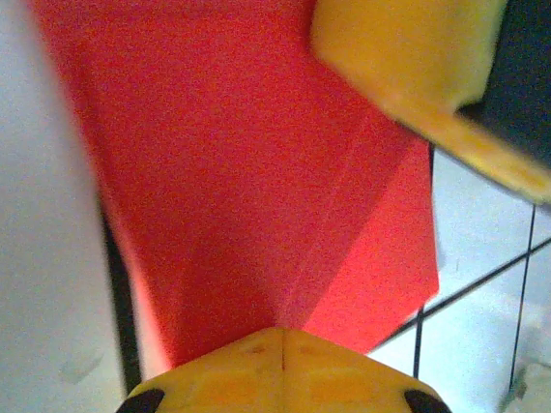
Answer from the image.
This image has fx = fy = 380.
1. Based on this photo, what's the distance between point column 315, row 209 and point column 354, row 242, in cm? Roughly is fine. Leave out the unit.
2
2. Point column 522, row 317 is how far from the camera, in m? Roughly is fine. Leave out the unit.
0.21
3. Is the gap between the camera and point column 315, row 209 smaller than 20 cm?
Yes.
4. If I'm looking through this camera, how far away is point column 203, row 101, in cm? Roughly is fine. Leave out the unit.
7
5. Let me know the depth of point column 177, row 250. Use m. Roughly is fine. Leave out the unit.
0.07
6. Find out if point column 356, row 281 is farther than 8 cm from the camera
Yes.
